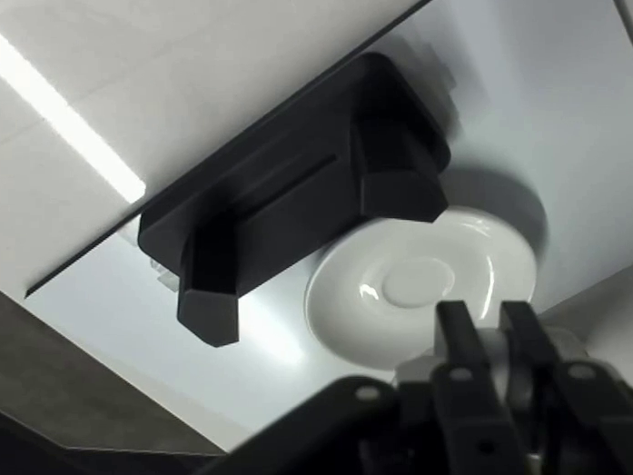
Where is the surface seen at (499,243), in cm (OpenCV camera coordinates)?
(8.7, 0.3, 31.1)

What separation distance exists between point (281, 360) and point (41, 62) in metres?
0.205

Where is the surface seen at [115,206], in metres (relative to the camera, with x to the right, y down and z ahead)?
(-0.090, -0.014, 0.308)

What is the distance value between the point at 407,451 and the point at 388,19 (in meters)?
0.186

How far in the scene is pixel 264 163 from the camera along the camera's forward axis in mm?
273

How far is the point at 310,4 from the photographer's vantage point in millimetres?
253

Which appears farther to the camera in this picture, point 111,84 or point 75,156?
point 75,156

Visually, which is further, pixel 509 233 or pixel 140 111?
pixel 509 233

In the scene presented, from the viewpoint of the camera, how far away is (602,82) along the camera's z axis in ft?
0.903

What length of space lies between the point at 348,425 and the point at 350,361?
264mm

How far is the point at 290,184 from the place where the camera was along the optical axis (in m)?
0.284

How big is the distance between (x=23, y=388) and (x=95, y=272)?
145.8 centimetres

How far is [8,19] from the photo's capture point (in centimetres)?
24.9

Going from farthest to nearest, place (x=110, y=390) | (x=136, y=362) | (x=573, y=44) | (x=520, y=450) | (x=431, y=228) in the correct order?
(x=110, y=390) → (x=136, y=362) → (x=431, y=228) → (x=573, y=44) → (x=520, y=450)

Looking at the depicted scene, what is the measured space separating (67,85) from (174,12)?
5.3cm

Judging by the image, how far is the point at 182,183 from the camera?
0.295 meters

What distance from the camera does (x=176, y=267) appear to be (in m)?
0.309

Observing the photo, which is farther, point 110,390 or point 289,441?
point 110,390

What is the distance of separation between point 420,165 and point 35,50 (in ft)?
0.486

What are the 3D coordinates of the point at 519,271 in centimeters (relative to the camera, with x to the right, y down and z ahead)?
(9.9, 1.6, 32.0)

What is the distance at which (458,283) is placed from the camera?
337 mm

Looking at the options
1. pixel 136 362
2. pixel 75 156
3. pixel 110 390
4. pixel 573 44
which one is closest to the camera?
pixel 573 44

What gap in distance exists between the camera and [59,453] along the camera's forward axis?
1.794 meters
